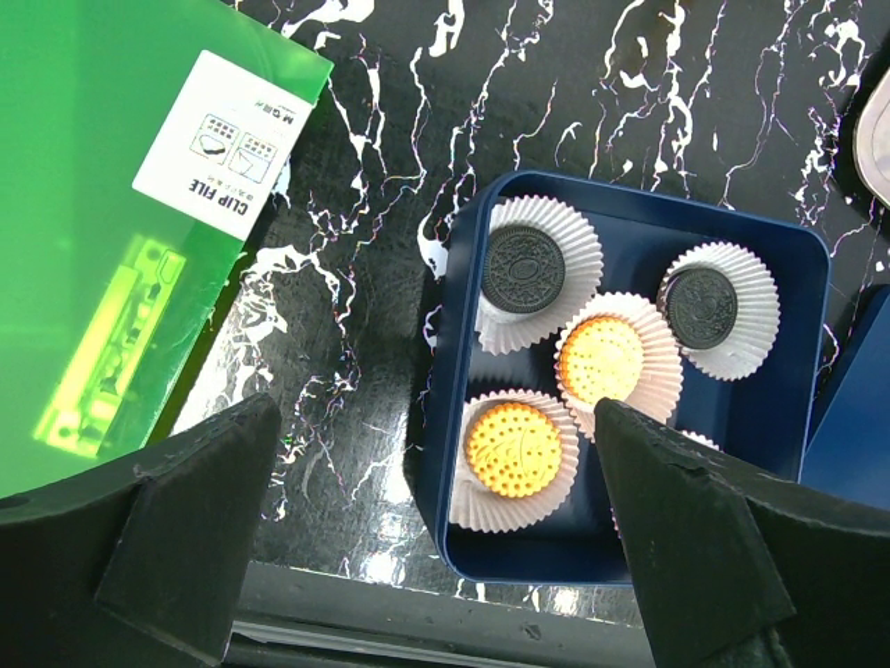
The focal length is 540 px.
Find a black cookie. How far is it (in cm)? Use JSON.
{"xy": [523, 272], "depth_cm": 28.0}
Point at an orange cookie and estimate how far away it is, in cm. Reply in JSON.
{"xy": [515, 446], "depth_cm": 28.0}
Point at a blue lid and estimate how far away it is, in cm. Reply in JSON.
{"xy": [848, 455], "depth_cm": 34.8}
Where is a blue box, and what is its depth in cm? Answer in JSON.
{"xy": [755, 416], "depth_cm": 30.4}
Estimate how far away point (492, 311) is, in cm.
28.2
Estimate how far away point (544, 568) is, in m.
0.260
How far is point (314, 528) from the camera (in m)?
0.278
